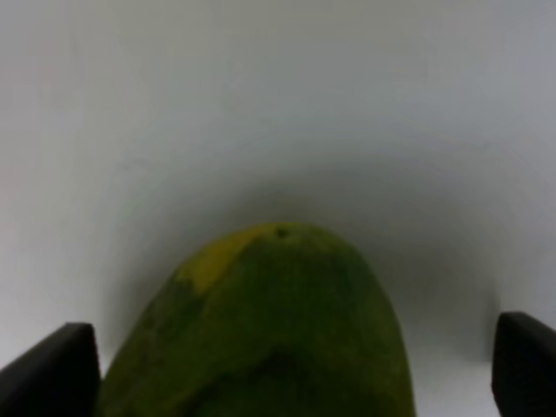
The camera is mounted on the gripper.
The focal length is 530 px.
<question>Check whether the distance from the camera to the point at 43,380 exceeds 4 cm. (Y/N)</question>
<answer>Y.</answer>
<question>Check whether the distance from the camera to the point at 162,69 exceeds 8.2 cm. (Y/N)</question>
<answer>Y.</answer>
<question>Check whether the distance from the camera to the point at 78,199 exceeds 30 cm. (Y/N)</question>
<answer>N.</answer>
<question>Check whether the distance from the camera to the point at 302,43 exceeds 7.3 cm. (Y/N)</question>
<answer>Y.</answer>
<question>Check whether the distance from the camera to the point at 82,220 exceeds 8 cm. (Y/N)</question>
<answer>Y.</answer>
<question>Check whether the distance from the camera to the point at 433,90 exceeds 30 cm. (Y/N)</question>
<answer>N.</answer>
